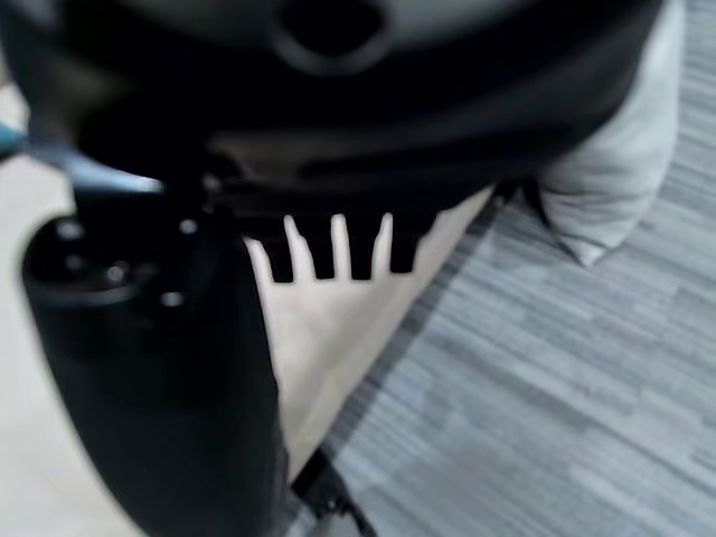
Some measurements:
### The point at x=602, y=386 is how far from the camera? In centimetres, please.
Roughly 57.7cm.

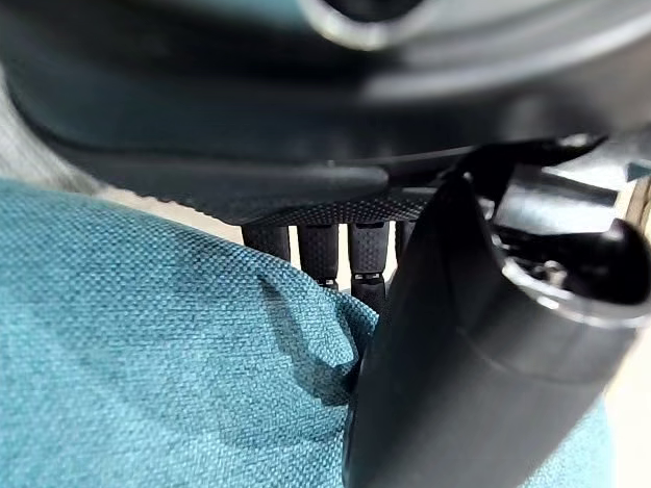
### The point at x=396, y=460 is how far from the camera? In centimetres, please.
Roughly 7.7cm.

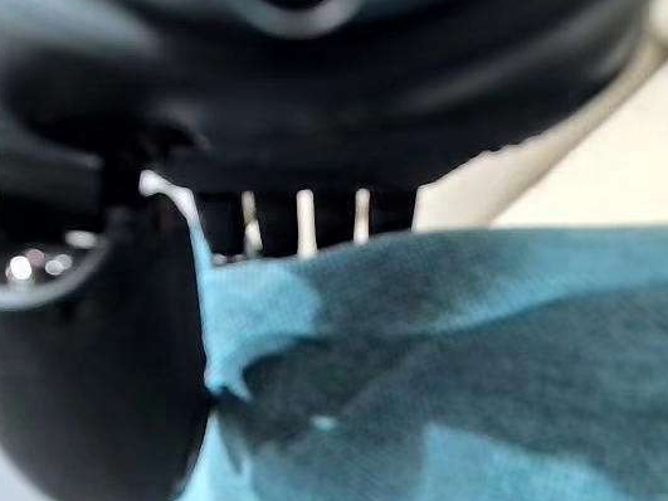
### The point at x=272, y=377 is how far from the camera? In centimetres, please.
Roughly 9.7cm.

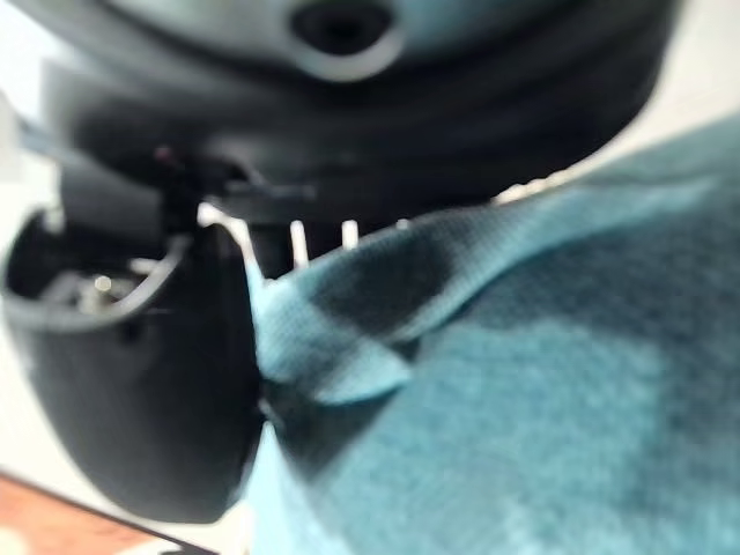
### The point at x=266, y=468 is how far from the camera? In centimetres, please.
Roughly 9.5cm.

